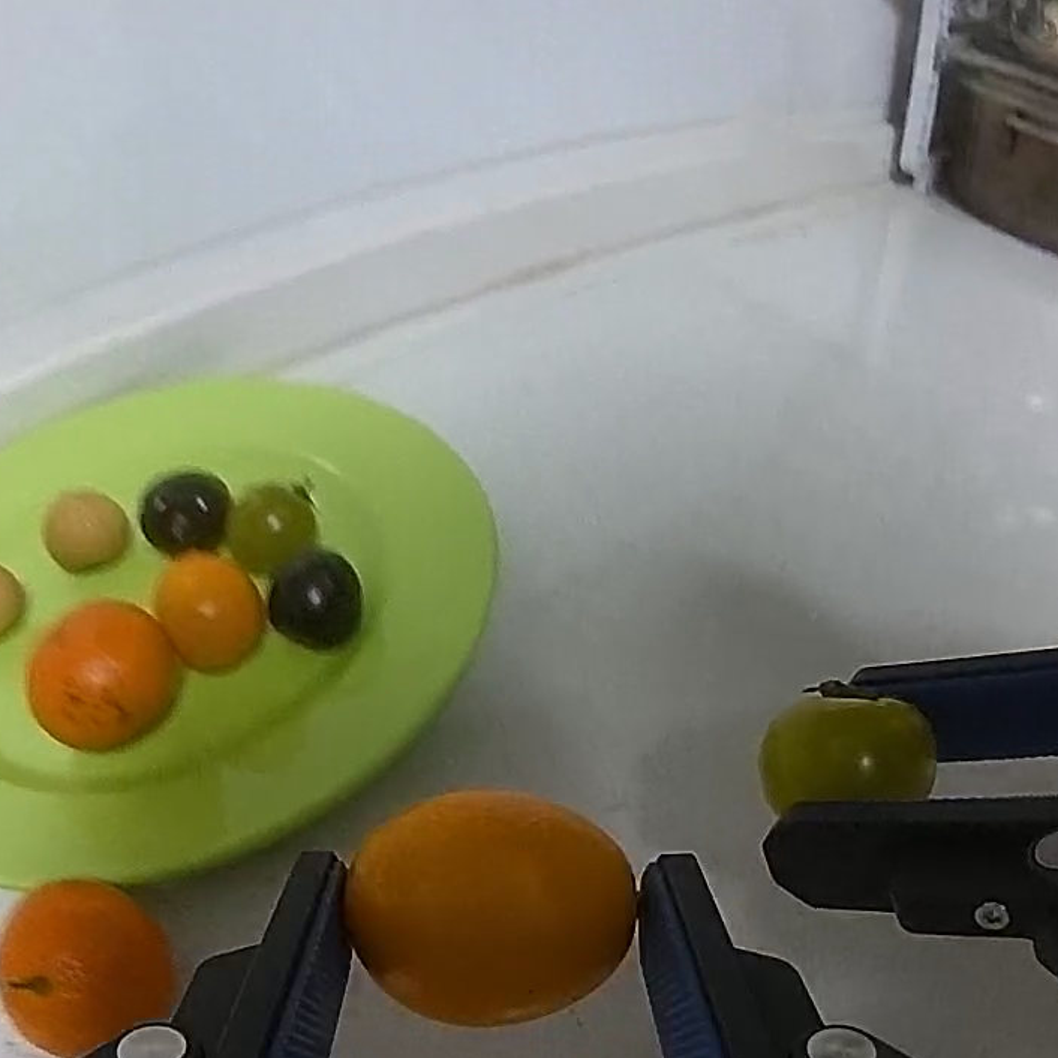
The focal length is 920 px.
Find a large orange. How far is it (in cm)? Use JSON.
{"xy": [492, 928], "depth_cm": 10.6}
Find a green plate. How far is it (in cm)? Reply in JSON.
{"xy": [357, 738], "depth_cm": 22.3}
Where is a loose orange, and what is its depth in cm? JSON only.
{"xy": [83, 965], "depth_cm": 16.2}
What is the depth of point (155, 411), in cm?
32.9
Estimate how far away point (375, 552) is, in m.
0.28
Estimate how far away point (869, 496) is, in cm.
31.7
